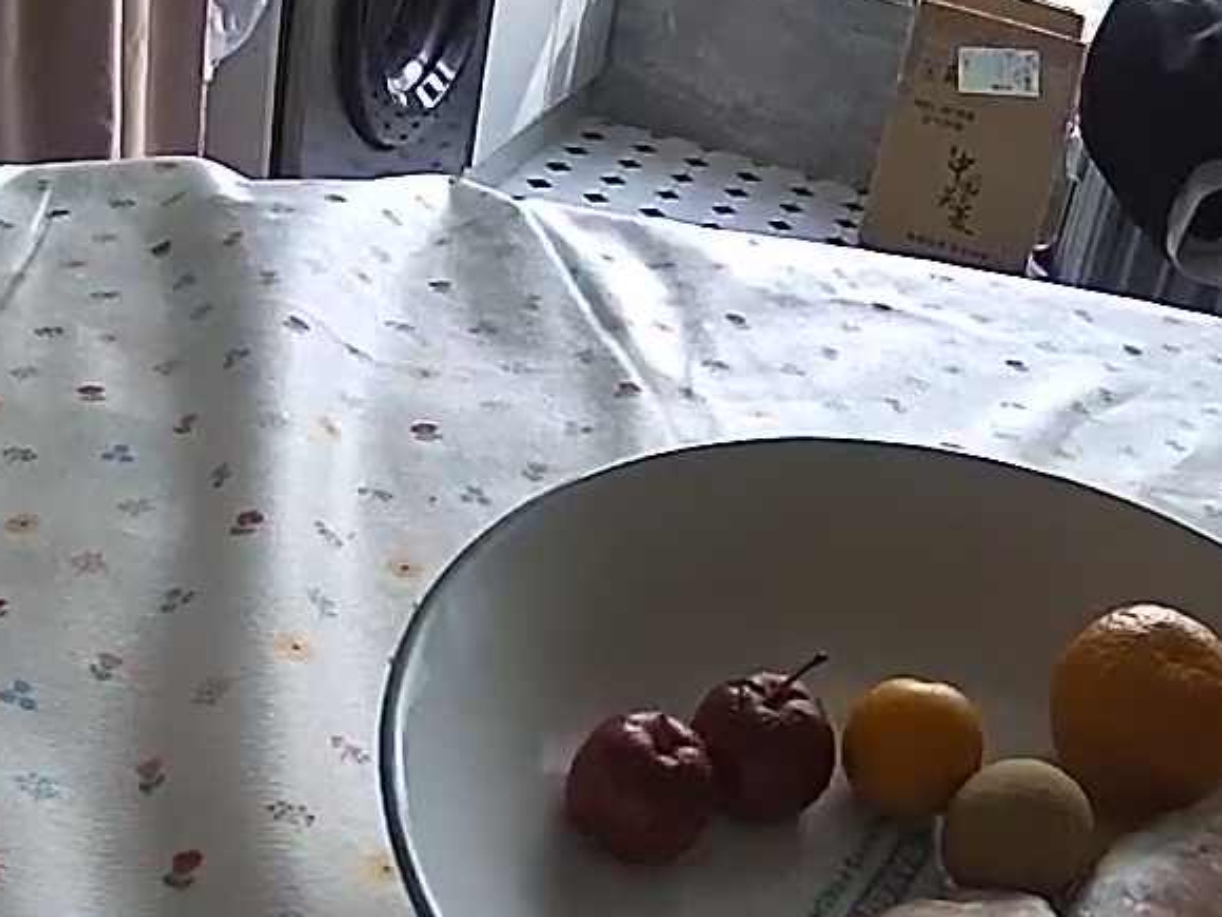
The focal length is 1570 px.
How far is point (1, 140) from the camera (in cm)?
109.1
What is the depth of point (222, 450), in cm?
33.4
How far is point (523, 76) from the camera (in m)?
2.335
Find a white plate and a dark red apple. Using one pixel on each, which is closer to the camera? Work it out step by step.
White plate: pixel (639, 584), depth ≈ 28.5 cm
Dark red apple: pixel (639, 793), depth ≈ 25.0 cm
Compare the depths: 25.0 < 28.5
Closer: dark red apple
